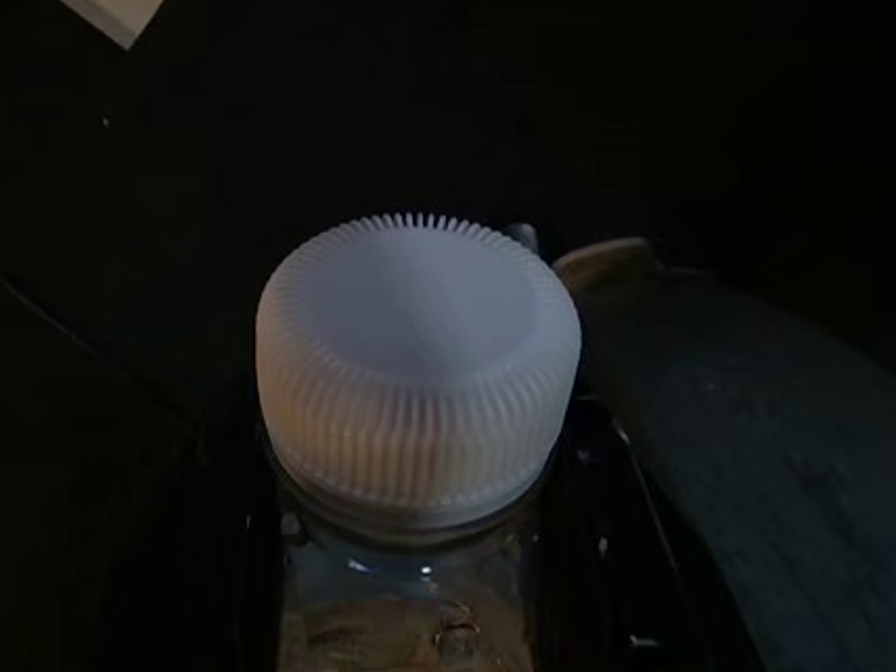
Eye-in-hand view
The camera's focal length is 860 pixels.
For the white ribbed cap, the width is 28 mm.
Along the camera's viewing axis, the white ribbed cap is 72 mm out.
